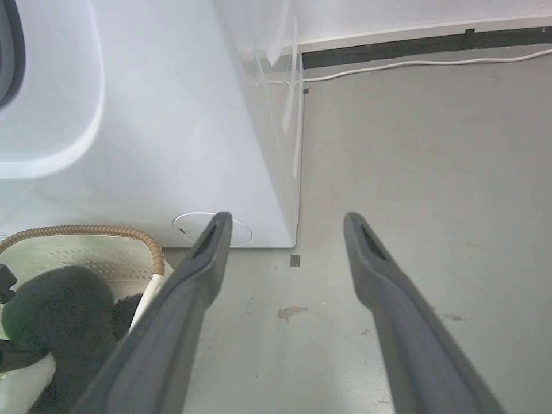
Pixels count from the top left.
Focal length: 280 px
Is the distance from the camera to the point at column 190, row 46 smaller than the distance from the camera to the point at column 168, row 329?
nope
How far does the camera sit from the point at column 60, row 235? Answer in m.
Maybe 0.397 m.
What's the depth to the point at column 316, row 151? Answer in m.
The point at column 316, row 151 sits about 0.590 m away.
